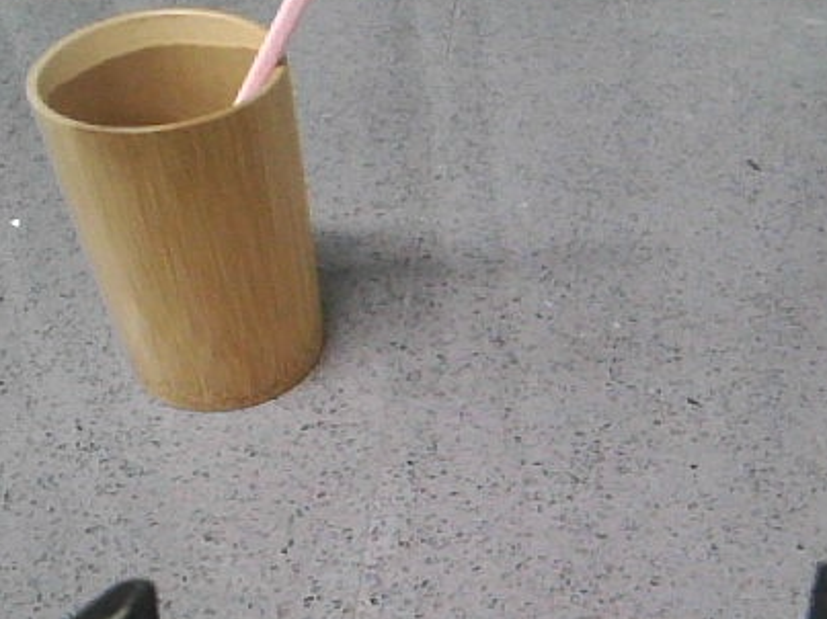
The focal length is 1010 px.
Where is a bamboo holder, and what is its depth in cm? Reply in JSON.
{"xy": [181, 181], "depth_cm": 31.6}
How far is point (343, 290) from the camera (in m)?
0.45
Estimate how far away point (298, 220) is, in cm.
36.2
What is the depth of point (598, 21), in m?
0.63
